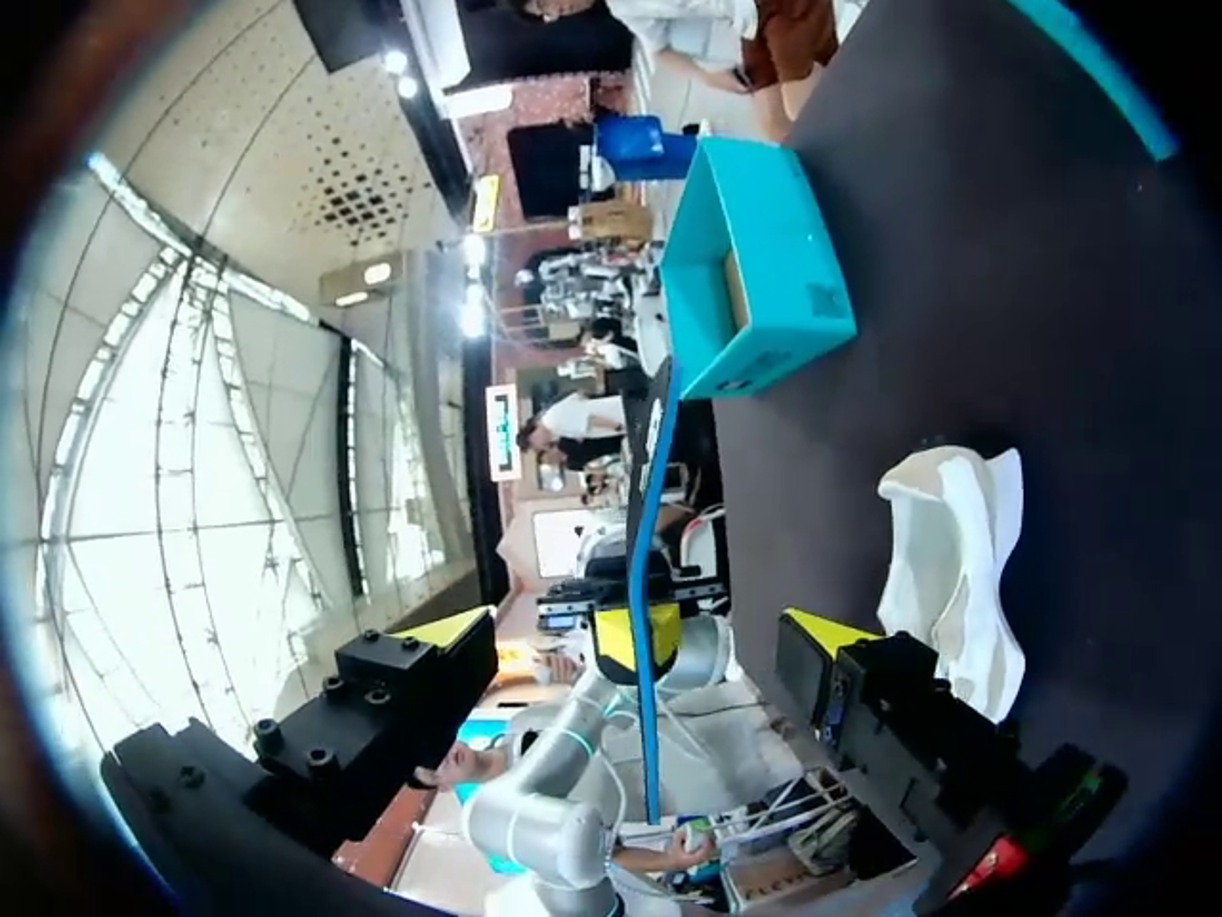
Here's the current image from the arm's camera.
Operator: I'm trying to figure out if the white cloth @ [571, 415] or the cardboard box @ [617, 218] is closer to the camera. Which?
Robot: The white cloth.
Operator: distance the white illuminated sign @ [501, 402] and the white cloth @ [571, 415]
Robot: Around 4.566 m.
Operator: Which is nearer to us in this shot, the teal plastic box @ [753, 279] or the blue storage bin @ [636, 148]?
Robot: The teal plastic box.
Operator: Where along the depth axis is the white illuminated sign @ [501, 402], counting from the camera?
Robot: Around 7.146 m.
